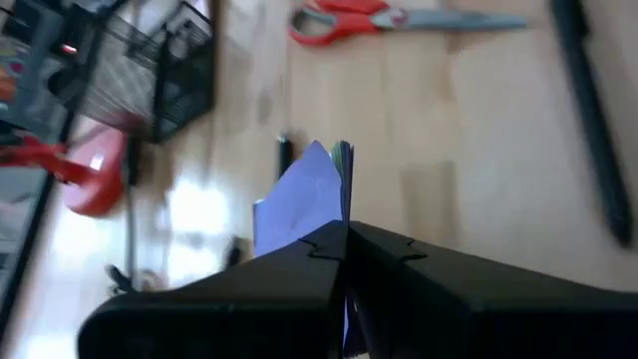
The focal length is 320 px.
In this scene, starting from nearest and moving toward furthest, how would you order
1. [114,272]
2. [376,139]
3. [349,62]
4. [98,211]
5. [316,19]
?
[376,139] → [349,62] → [316,19] → [114,272] → [98,211]

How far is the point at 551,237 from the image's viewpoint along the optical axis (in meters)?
0.145

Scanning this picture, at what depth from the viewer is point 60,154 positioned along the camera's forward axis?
0.383 meters

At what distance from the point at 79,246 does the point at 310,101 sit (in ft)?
1.247

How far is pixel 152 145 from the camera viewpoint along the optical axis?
39.6 centimetres

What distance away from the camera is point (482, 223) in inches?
6.41

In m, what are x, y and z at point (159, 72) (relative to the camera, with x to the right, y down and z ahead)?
(-0.180, -0.122, 0.355)

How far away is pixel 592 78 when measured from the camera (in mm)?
154

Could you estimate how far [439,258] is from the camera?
63 mm

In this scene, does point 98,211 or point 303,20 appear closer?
point 303,20

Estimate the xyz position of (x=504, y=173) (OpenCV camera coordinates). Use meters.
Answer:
(0.094, -0.005, 0.164)

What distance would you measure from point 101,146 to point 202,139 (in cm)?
17.5

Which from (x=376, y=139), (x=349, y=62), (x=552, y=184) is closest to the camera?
(x=552, y=184)

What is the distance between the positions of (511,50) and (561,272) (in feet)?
0.399

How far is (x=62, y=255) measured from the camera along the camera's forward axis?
443 millimetres

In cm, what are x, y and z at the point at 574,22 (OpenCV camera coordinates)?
(13.0, -8.2, 16.4)

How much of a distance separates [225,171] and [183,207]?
6.2 cm

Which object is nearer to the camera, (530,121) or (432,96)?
(530,121)

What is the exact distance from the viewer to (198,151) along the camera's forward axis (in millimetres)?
332

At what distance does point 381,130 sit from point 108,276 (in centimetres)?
34.1

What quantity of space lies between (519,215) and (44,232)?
645 millimetres

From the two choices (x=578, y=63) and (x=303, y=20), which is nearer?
(x=578, y=63)

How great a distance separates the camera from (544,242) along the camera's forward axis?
0.480 feet
